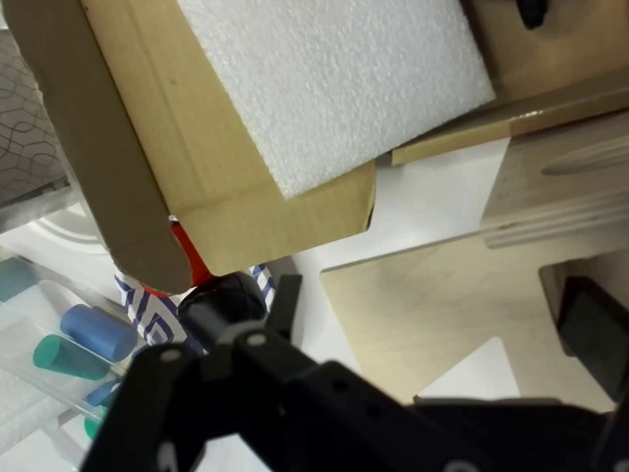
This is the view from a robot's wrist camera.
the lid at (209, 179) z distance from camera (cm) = 25.9
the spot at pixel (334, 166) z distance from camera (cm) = 23.9
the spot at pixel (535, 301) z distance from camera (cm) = 15.1
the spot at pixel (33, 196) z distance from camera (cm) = 30.5
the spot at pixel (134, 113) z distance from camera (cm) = 25.3
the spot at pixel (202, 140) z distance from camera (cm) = 25.3
